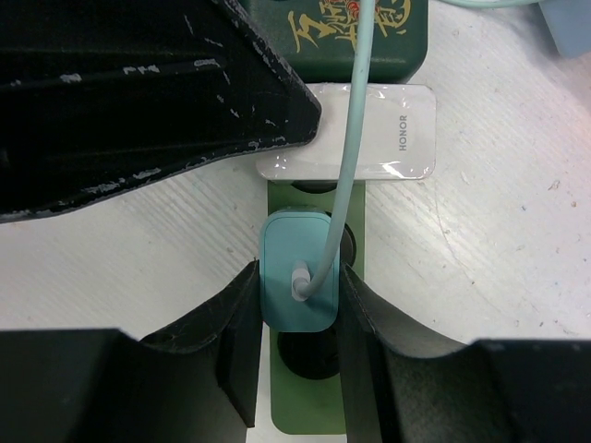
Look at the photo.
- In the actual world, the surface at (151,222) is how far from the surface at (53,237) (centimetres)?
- Looks like 5.7 cm.
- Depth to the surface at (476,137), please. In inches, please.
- 7.6 in, roughly.
